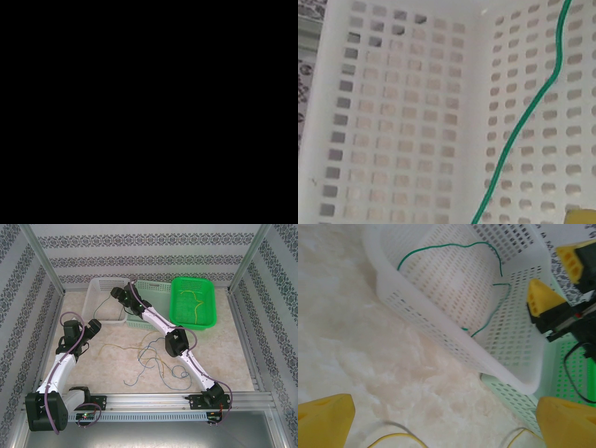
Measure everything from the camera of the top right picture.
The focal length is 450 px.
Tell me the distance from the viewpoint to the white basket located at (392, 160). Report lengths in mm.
About 282 mm
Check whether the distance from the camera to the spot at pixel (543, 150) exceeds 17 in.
No
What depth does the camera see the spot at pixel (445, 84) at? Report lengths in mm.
About 303 mm
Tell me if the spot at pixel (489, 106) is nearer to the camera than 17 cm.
No
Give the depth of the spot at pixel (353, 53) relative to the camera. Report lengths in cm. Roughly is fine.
About 28 cm
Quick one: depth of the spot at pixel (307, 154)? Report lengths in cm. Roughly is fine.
About 26 cm
